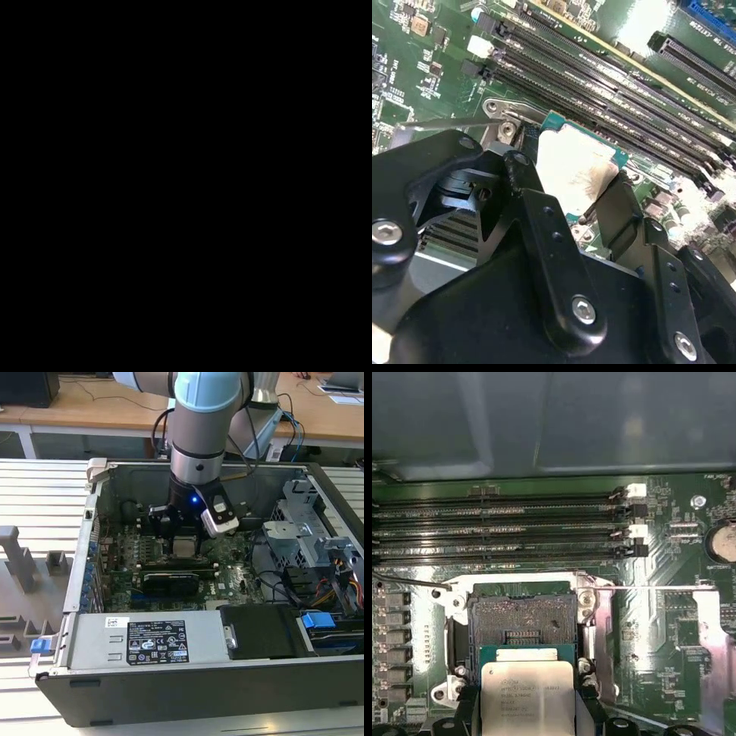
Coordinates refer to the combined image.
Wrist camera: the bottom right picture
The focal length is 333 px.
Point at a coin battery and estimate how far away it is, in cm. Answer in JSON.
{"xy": [728, 542], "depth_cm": 17.5}
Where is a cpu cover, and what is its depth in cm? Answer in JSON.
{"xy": [603, 639], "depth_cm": 17.2}
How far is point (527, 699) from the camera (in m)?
0.154
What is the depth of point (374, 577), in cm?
18.5
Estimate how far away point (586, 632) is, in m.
0.176
